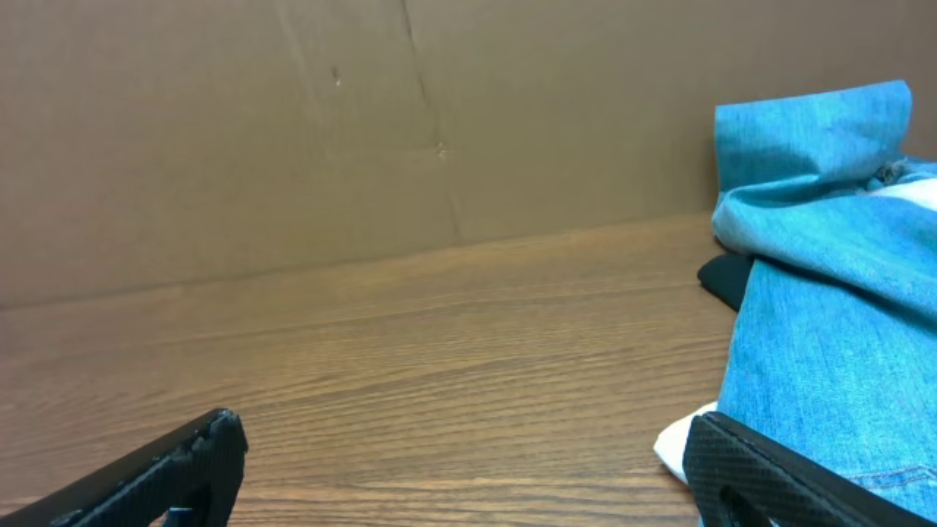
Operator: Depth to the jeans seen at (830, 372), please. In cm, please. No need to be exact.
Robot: 29
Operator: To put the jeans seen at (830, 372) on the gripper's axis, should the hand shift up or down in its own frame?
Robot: down
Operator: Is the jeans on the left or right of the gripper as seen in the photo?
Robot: right
